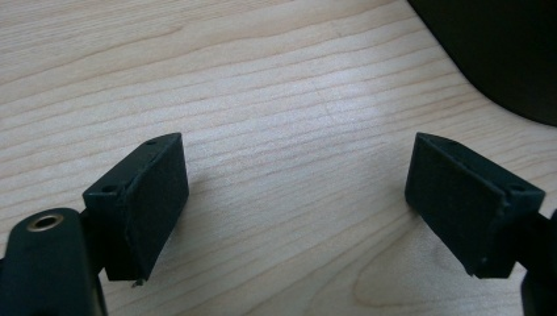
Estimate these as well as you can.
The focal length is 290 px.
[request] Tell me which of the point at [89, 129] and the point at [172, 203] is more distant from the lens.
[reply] point at [89, 129]
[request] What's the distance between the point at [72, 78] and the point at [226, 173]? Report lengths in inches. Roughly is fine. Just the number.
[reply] 3
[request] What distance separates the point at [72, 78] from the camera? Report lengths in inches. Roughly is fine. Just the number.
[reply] 5
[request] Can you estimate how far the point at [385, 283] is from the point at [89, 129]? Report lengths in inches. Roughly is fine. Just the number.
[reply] 5
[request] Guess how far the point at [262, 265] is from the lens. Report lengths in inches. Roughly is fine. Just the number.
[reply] 4
